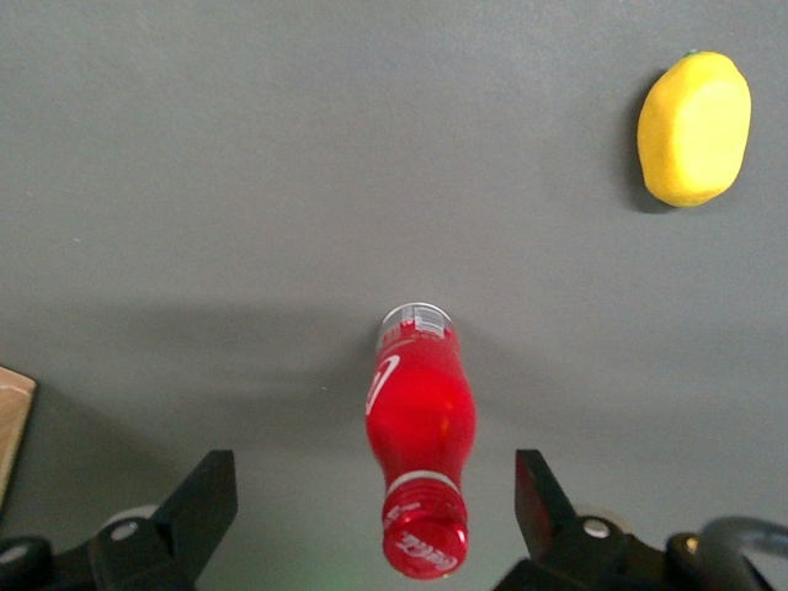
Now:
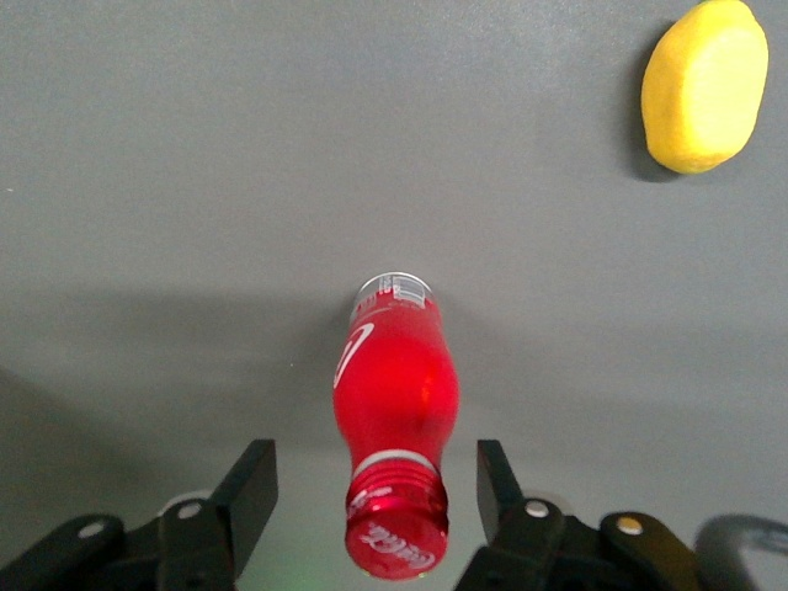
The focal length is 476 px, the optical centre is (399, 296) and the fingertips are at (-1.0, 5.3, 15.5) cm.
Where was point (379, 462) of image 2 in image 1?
[409, 481]
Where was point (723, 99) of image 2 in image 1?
[710, 143]
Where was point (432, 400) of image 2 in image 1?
[452, 424]
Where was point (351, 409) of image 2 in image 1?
[382, 434]
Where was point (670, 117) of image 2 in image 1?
[663, 160]
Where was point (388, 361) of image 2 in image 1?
[413, 391]
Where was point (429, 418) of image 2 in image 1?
[449, 442]
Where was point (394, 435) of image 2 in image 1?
[420, 458]
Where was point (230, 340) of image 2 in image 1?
[263, 359]
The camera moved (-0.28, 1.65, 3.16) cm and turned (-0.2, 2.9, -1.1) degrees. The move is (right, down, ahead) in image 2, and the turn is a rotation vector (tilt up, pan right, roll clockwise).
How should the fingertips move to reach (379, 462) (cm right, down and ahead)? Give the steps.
Match in image 1: (409, 481)
Lens distortion: small
With the camera's turn undone = (409, 481) rotated by (0.2, -2.9, 1.1) degrees = (381, 479)
Disparity in y = 479 − 462 = 17 px
Pixels from centre = 479 − 296 = 183 px
Depth = (focal length × move down − pixels from centre × move ahead) / disparity = (476 × 1.65 − 183 × 3.16) / 17 = (785.4 − 578.28) / 17 = 207.12 / 17 = 12.2 cm
Right of the camera = (x − centre x) × depth / focal length = (379 − 399) × 12.2 / 476 = -0.5 cm
Down from the camera = (y − centre y) × depth / focal length = (462 − 296) × 12.2 / 476 = 4.3 cm
From the fingertips = (right, down, depth) − fingertips = (-0.5, 4.3, 12.2) − (-1.0, 5.3, 15.5) = (0.5, -1.0, -3.3) cm
Would closing now pinch that exact spot? maybe
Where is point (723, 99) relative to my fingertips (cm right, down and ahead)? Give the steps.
Match in image 1: (710, 143)
Lens distortion: small
With the camera's turn undone = (710, 143) rotated by (0.2, -2.9, 1.1) degrees = (680, 152)
Disparity in y = 152 − 99 = 53 px
Pixels from centre = 152 − 296 = -144 px
Depth = (focal length × move down − pixels from centre × move ahead) / disparity = (476 × 1.65 − (-144) × 3.16) / 53 = (785.4 − (-455.04)) / 53 = 1240.44 / 53 = 23.4 cm
Right of the camera ≈ 16.1 cm
Down from the camera ≈ -9.8 cm
From the fingertips = (right, down, depth) − fingertips = (16.1, -9.8, 23.4) − (-1.0, 5.3, 15.5) = (17.1, -15.1, 7.9) cm
Would closing now pinch that exact spot? no
